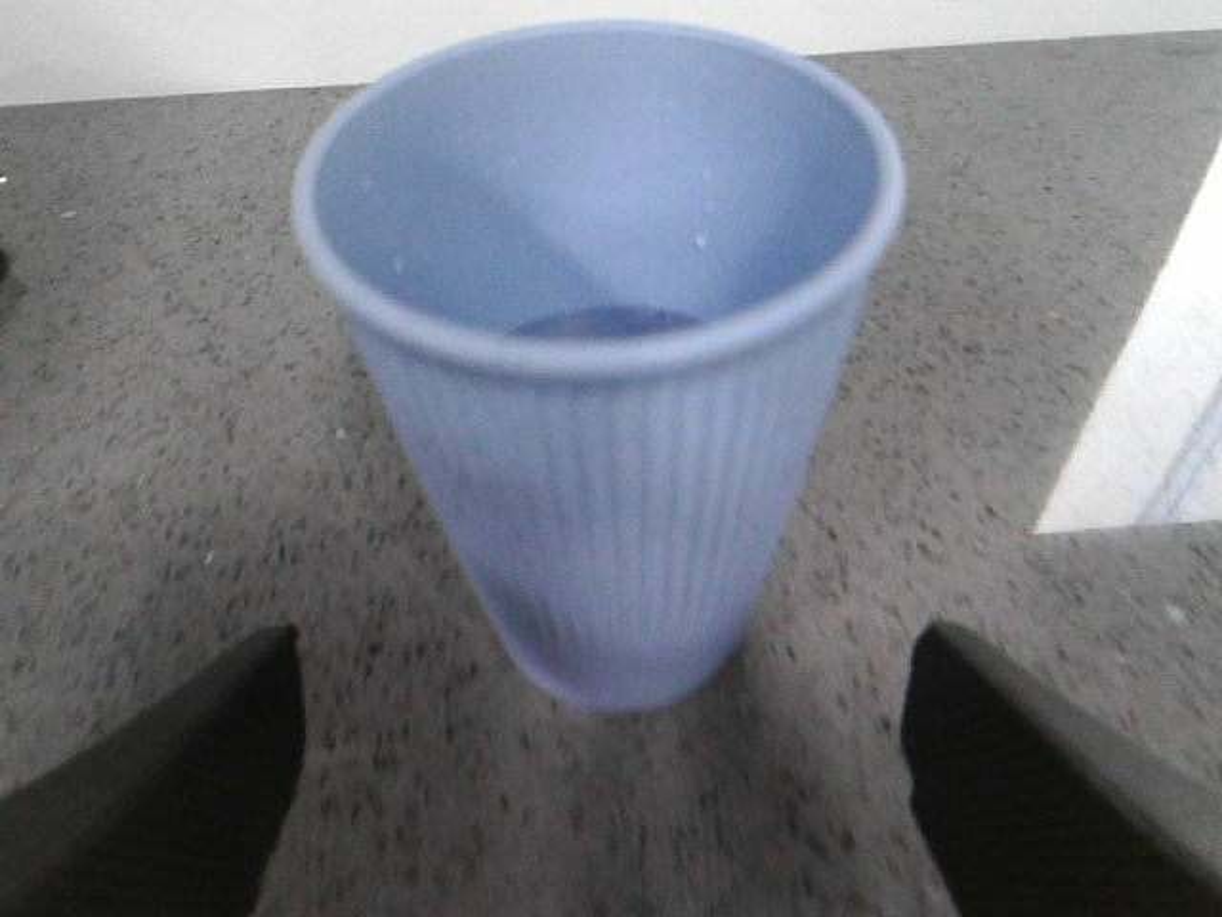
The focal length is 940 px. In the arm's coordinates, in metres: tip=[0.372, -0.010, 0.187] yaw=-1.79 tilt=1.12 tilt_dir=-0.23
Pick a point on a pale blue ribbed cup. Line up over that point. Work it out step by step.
Pale blue ribbed cup: pixel (596, 239)
Where the gripper would land: (624, 888)
Offset right in the image ≈ -0.004 m
Offset up in the image ≈ 0.091 m
Image right, in the arm's axes = (cos(yaw), sin(yaw)) = (cos(-1.79), sin(-1.79)) = (-0.217, -0.976)
Image up, in the arm's axes = (-sin(yaw), cos(yaw)) = (0.976, -0.217)
Move = offset right × image right + offset up × image up = -0.004 × (-0.217, -0.976) + 0.091 × (0.976, -0.217) = (0.090, -0.016) m
New position = tip + move = (0.372, -0.010) + (0.090, -0.016) = (0.462, -0.026) m
Distance to move = √(0.090² + (-0.016)²) = 0.091 m
Lined up already (within 0.02 m)? 0.091 ≥ 0.02, so no
